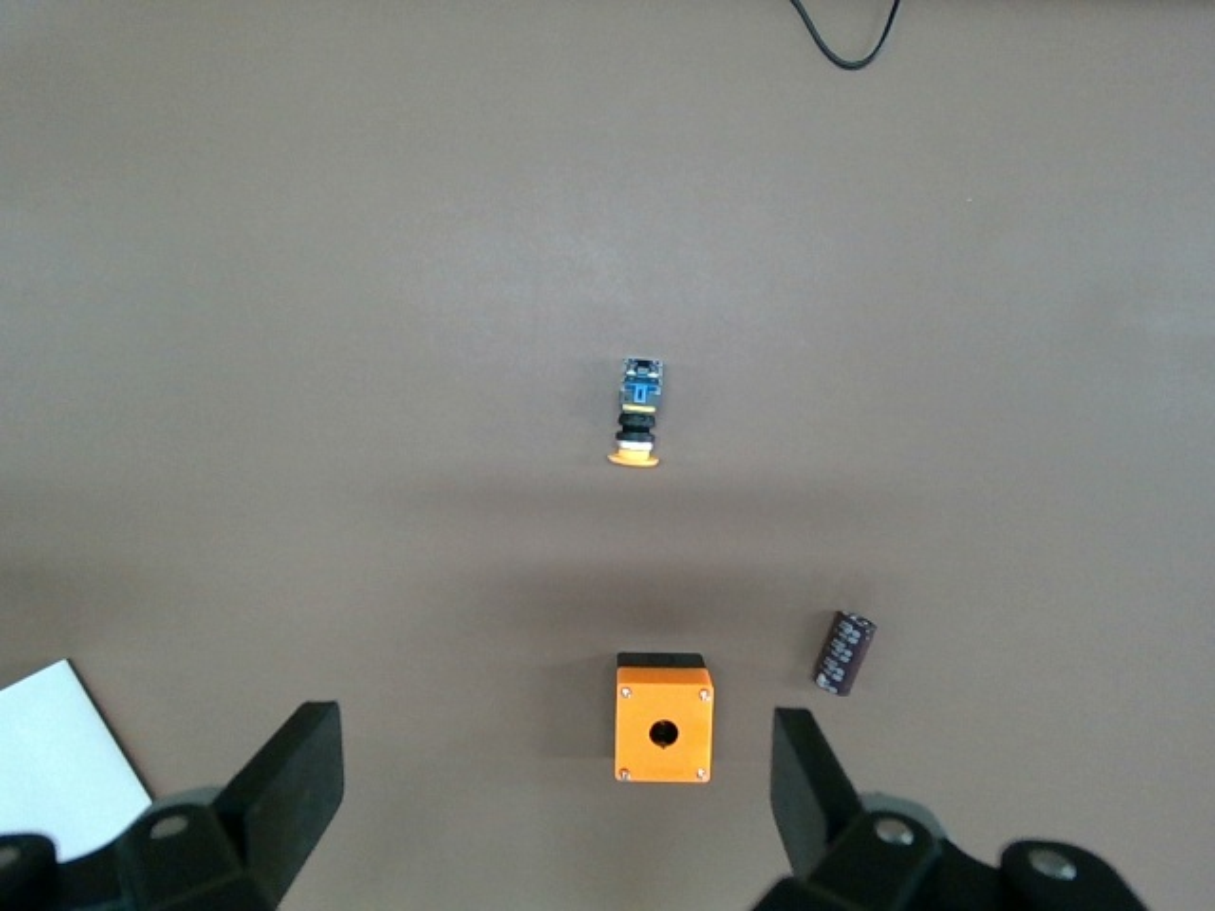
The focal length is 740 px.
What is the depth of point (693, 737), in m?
0.556
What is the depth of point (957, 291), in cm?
56.8
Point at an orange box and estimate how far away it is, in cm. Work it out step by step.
Pixel: (665, 691)
Opposite edges: (665, 653), (665, 780)
Size in the image = 780 - 653 = 127 px
True size ≈ 9.5 cm
Depth = focal length * true size / size in the image = 740 * 9.5 / 127 = 55.4 cm
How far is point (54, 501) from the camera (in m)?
0.592
